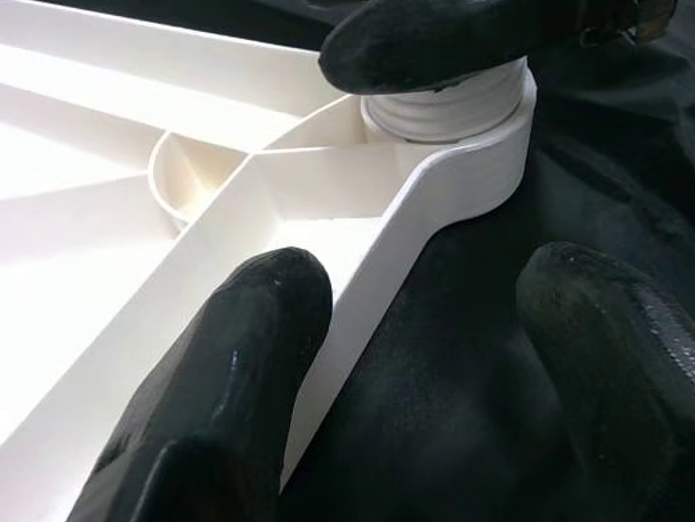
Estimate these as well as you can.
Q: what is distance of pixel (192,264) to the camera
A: 5.5 inches
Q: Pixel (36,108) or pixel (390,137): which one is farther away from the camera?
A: pixel (36,108)
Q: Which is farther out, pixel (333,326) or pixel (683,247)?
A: pixel (683,247)
